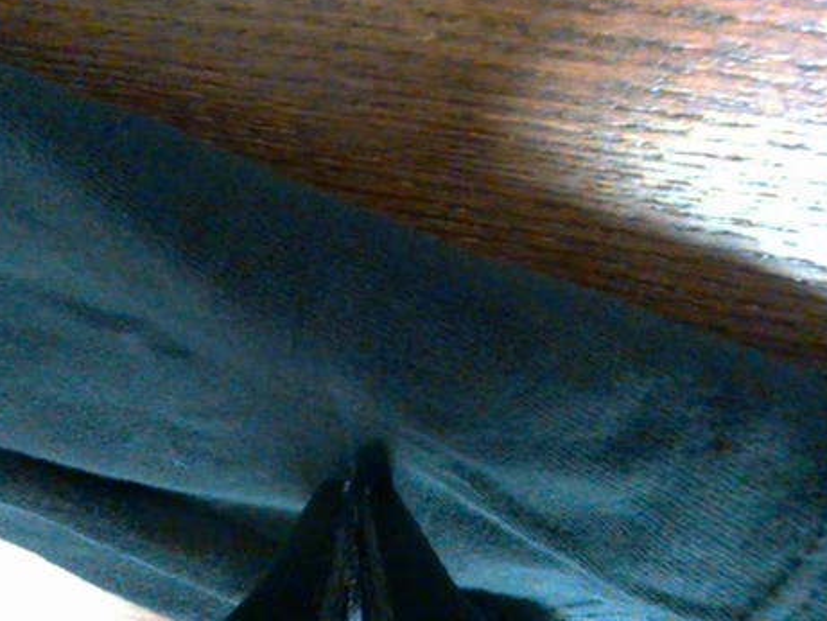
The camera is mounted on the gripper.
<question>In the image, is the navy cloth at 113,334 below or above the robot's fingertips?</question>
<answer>above</answer>
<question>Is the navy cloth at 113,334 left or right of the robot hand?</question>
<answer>left</answer>
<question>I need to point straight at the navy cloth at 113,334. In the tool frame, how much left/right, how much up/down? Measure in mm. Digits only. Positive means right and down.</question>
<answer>(-38, -27)</answer>
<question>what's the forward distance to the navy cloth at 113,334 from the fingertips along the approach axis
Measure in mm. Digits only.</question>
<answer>9</answer>
